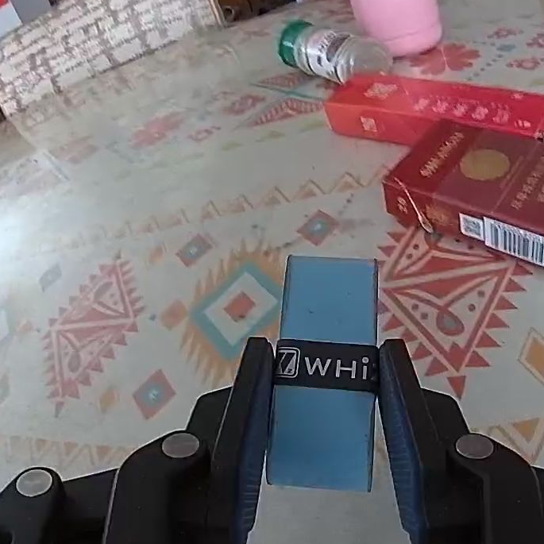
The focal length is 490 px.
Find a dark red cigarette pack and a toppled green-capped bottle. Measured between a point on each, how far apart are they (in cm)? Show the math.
Dark red cigarette pack: pixel (489, 185), depth ≈ 19.8 cm
Toppled green-capped bottle: pixel (330, 52), depth ≈ 32.8 cm
Difference in the image plane ≈ 12.3 cm
Depth difference = 32.8 - 19.8 = 13.0 cm
Total distance = √(difference in the image plane² + depth difference²) = √(12.3² + 13.0²) = 17.9 cm
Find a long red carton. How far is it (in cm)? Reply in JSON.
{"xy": [440, 109], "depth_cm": 25.0}
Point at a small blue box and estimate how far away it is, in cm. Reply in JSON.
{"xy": [330, 305], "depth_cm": 12.4}
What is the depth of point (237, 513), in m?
0.067
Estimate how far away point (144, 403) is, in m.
0.195
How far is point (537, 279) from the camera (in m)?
0.185
